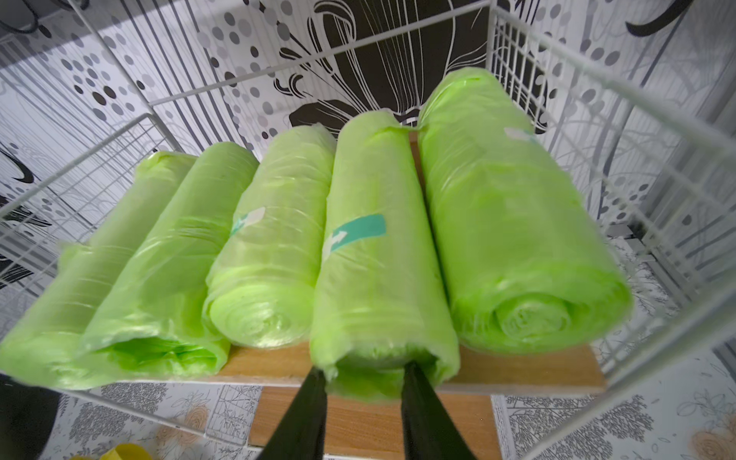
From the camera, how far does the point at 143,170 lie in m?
0.194

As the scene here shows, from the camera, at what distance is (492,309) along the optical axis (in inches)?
3.02

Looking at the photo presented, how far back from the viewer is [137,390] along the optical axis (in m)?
0.413

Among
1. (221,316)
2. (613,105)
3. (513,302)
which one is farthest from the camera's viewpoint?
(613,105)

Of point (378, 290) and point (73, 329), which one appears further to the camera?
point (73, 329)

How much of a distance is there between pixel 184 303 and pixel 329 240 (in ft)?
0.222

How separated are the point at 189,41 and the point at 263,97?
9.1 cm

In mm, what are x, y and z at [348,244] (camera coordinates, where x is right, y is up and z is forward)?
(-5, -5, 89)

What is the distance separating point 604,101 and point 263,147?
1.443ft

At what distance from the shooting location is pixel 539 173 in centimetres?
8.8

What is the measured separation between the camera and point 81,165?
42.8cm

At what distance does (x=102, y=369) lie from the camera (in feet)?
0.392

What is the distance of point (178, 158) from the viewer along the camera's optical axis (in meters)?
0.203

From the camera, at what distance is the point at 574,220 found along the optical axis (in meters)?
0.077

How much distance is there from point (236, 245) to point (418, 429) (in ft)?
0.291

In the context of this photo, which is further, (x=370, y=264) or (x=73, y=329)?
(x=73, y=329)

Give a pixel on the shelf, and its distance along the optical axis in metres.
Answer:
(518, 375), 0.093 metres

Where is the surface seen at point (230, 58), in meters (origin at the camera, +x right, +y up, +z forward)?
(-0.159, 0.190, 0.304)

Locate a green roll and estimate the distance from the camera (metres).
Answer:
(373, 254), 0.084 metres
